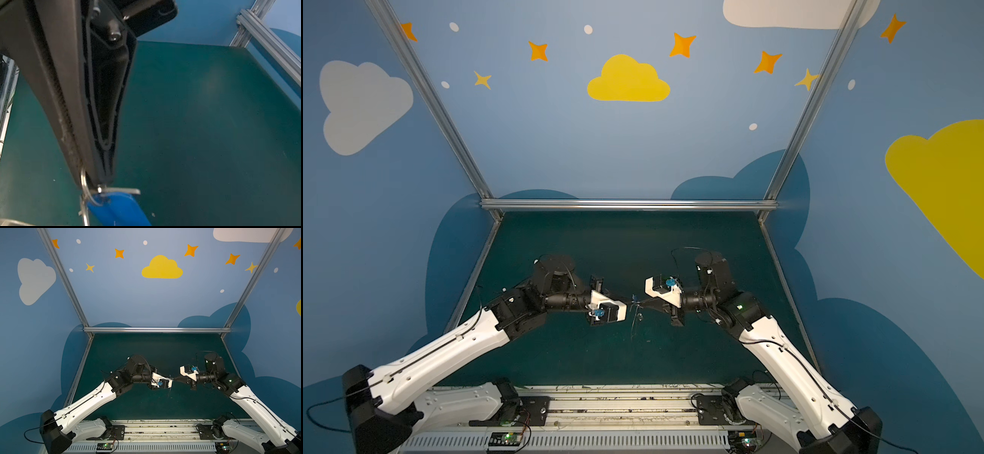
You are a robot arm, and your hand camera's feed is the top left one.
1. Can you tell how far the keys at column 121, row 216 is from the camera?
About 10.2 cm
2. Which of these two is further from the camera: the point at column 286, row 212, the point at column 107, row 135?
The point at column 286, row 212
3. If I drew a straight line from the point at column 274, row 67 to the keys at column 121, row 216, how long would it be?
About 79.2 cm
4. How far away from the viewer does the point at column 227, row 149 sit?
About 55.3 cm
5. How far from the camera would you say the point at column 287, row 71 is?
About 70.3 cm
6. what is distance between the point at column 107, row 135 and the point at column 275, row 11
About 84.7 cm
